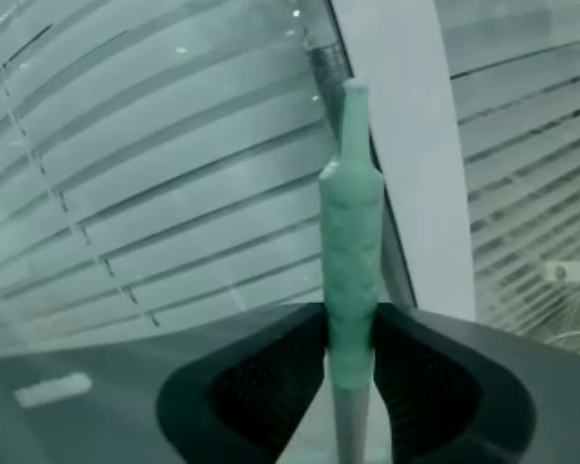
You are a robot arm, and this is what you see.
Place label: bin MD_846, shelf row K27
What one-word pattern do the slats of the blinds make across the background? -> Stripes
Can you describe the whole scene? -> A gripper with two dark fingers holds an upright green item with a narrow neck. Behind it are pale slatted blinds, a white upright frame and a thin grey pole. The whole picture has a cool, greenish tint.
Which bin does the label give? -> The label gives bin MD_846.
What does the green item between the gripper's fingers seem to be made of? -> Rubber or plastic
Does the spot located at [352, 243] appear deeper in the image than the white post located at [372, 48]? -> yes
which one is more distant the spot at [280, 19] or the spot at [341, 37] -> spot at [280, 19]
